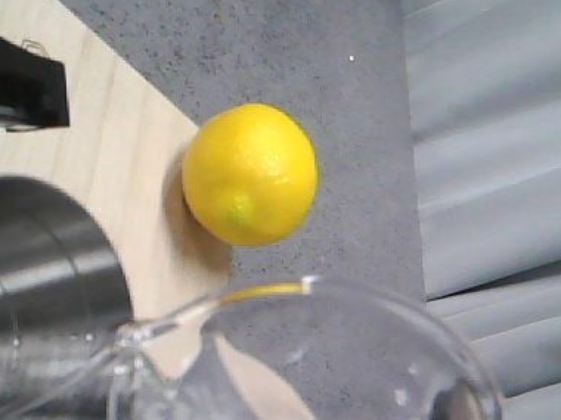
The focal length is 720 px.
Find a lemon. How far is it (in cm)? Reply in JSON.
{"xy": [248, 170], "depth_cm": 32.2}
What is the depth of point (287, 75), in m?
0.55
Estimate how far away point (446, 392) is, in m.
0.11
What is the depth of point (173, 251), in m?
0.34
